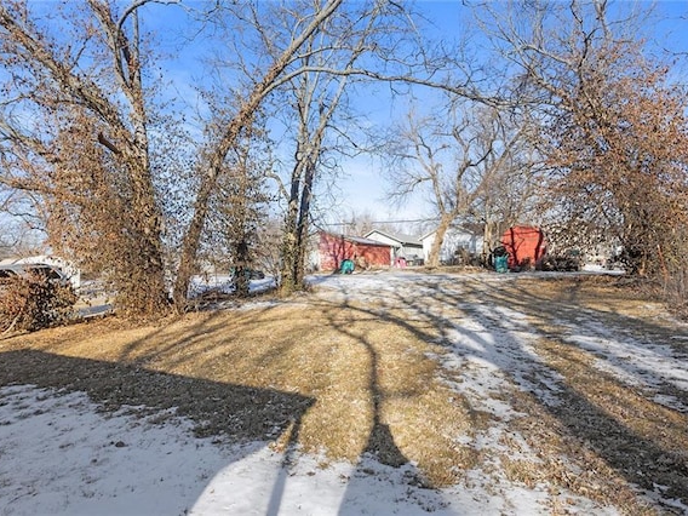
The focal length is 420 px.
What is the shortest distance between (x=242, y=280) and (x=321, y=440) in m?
9.70

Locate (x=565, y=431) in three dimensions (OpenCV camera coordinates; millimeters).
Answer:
(1910, 1503, 3575)

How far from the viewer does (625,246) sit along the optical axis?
11.9 meters

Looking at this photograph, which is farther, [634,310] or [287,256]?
[287,256]

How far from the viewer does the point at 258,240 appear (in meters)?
12.7

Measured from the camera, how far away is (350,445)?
11.3 ft

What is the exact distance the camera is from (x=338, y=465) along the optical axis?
311cm

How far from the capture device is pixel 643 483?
9.14 ft

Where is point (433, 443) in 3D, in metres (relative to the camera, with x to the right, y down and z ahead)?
(0.73, 1.53, 3.41)

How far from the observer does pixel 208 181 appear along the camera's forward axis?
952 centimetres

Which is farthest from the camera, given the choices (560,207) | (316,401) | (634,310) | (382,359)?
(560,207)

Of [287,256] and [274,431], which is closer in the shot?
[274,431]

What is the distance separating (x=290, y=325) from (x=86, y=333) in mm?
4109

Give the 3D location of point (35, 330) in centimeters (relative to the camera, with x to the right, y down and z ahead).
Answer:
(-663, 155, 907)

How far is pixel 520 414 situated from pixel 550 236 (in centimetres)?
1096

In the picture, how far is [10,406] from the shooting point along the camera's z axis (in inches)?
183

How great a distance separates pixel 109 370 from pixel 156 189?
448 centimetres

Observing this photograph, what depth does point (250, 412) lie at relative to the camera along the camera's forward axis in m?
4.17

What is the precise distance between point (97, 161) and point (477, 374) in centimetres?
797

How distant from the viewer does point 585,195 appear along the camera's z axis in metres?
11.5

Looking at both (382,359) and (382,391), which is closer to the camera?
(382,391)

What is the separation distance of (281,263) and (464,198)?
1941 centimetres

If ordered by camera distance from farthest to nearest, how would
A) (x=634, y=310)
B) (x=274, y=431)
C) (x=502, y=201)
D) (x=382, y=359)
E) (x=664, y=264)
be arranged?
(x=502, y=201) > (x=664, y=264) > (x=634, y=310) > (x=382, y=359) > (x=274, y=431)
